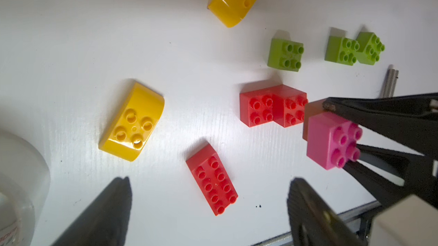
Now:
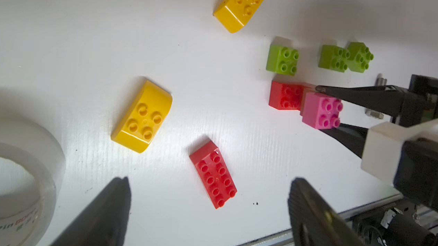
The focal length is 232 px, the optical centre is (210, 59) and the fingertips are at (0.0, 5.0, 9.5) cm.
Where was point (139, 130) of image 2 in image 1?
[128, 138]
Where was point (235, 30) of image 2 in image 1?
[232, 24]
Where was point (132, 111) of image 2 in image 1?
[119, 118]
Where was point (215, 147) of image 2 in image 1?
[213, 152]
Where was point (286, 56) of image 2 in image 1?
[289, 51]
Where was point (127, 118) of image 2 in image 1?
[114, 125]
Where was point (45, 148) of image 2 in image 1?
[23, 164]
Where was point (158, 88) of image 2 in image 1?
[149, 90]
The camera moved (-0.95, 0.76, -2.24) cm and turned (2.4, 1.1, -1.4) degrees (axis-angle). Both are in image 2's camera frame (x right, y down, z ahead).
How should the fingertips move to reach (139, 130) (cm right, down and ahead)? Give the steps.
Match in image 1: (128, 138)
Lens distortion: small
Without the rotation = (128, 138) rotated by (-2.4, -1.1, 1.4) degrees = (120, 147)
Shift in x = 120 - 139 = -19 px
Pixels from centre = 120 - 210 = -90 px
Depth = (focal length * move right - pixels from centre * move ahead) / shift = (232 * (-0.95) - (-90) * (-2.24)) / (-19) = (-220.4 - 201.6) / (-19) = -422 / (-19) = 22.2 cm
Right of the camera ≈ -6.8 cm
Down from the camera ≈ 6.4 cm
Offset = (right, down, depth) - fingertips = (-6.8, 6.4, 22.2) - (0.0, 5.0, 9.5) = (-6.8, 1.4, 12.7) cm
Would the fingertips close on that exact spot? no
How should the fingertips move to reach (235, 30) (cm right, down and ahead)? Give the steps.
Match in image 1: (232, 24)
Lens distortion: small
Without the rotation = (232, 24) rotated by (-2.4, -1.1, 1.4) degrees = (228, 34)
Shift in x = 228 - 235 = -7 px, too small to triangulate
Depth ≈ 26.1 cm
Right of the camera ≈ 2.9 cm
Down from the camera ≈ -3.0 cm
Offset = (right, down, depth) - fingertips = (2.9, -3.0, 26.1) - (0.0, 5.0, 9.5) = (2.9, -8.0, 16.6) cm
Would the fingertips close on that exact spot? no
